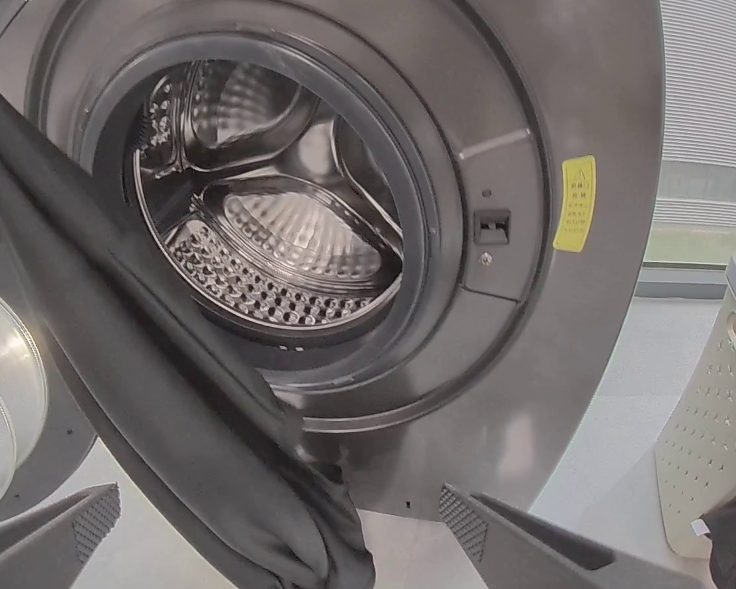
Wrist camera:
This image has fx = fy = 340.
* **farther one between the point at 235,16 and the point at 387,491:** The point at 387,491
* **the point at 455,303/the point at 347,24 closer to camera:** The point at 347,24
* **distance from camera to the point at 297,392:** 34.5 centimetres
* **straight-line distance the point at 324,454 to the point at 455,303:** 26.9 centimetres
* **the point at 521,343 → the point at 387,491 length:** 29.9 centimetres
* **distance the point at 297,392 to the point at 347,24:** 31.7 centimetres
